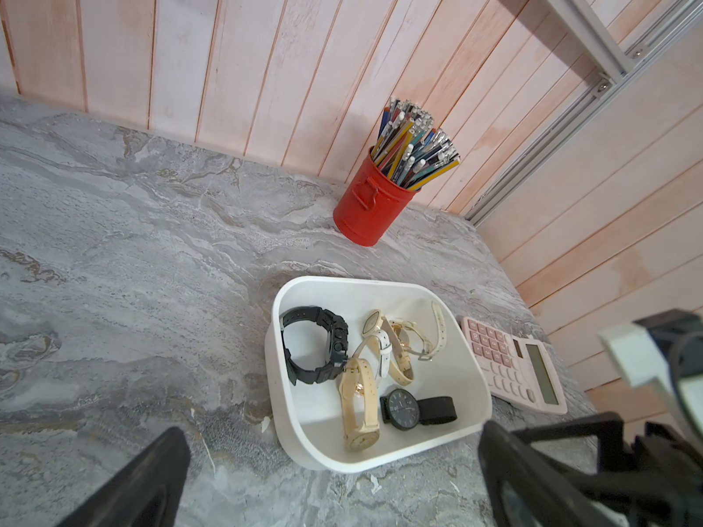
Query: How far does the camera sit from point (43, 154)? A rough figure will do.
Result: 11 in
Query: How far are point (320, 265) and point (43, 154) from each other? A rough figure will do.
Result: 13 in
Query: Can you tell if point (627, 371) is more than 5 in away from the camera? Answer yes or no.
Result: Yes
